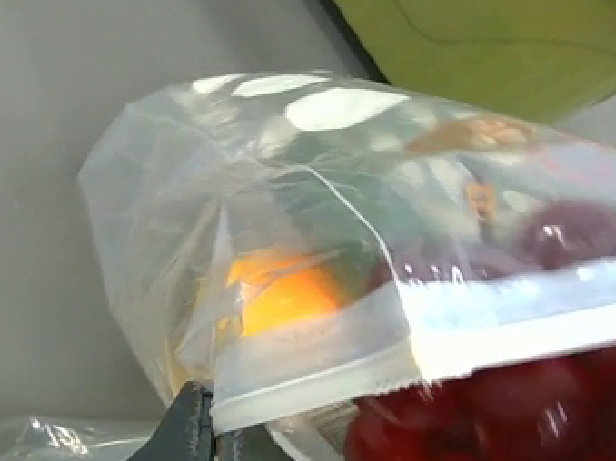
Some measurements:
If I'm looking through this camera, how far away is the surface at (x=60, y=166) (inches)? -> 13
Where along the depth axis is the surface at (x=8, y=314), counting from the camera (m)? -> 0.29
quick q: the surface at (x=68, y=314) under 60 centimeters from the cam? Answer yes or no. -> Yes
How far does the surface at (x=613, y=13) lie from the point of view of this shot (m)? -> 0.32
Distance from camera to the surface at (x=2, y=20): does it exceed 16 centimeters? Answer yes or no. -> Yes
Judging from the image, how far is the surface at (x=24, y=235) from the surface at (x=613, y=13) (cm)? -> 27
